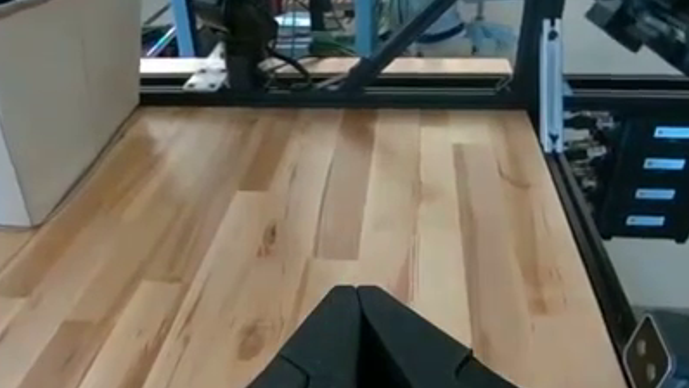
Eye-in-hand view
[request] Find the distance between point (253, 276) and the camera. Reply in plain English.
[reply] Maybe 46.8 cm.
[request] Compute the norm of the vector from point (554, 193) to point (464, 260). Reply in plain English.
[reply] Roughly 14.6 cm in a straight line.
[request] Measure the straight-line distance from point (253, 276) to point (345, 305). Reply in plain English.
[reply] Close to 38.5 cm.
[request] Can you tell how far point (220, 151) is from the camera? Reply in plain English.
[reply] 65.6 cm or so.
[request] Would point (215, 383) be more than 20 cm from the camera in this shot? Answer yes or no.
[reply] yes
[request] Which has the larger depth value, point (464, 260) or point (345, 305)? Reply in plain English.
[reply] It would be point (464, 260).
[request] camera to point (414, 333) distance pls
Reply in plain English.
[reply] About 8.3 cm.
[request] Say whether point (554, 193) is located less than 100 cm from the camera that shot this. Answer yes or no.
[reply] yes
